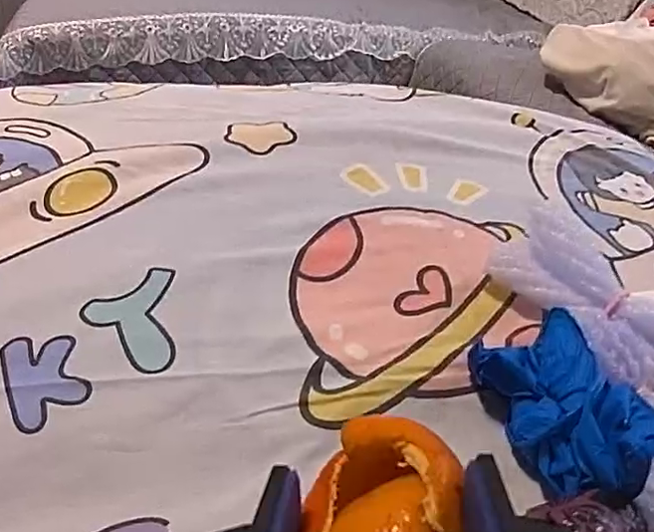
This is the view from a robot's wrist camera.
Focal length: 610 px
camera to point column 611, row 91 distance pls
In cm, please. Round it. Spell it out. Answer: One hundred centimetres.
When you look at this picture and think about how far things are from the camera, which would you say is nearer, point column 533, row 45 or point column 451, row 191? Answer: Point column 451, row 191.
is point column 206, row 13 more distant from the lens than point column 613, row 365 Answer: Yes.
